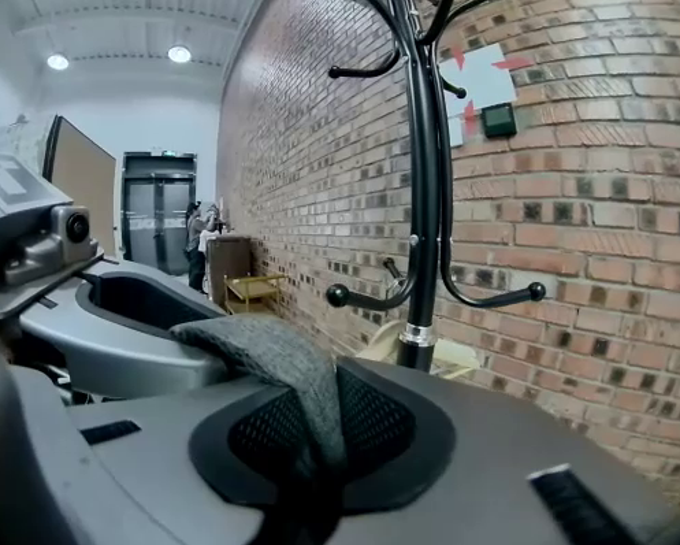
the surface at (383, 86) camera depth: 0.63 m
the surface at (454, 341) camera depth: 0.59 m
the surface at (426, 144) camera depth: 0.21 m
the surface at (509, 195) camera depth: 0.42 m
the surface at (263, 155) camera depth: 1.65 m
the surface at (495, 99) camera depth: 0.37 m
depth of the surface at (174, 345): 0.07 m
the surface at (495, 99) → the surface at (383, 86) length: 0.45 m
